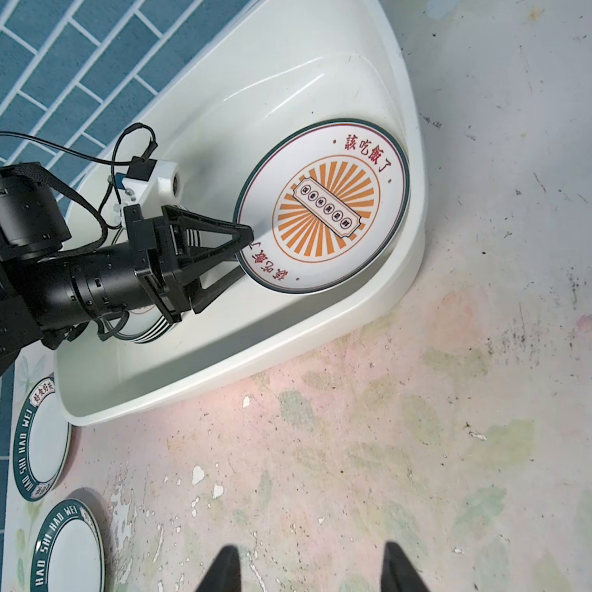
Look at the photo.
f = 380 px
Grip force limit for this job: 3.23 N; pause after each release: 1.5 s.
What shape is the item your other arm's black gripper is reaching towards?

It is round.

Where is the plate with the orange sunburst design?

It is in the white basin, next to the black gripper.

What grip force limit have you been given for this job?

The grip force limit is 3.23 N.

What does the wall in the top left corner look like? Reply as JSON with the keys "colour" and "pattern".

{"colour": "blue", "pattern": "brick-like tiles with pale lines between them"}

distance gripper fingertips→the orange-sunburst plate at pixel <323, 205>?

33.6 centimeters

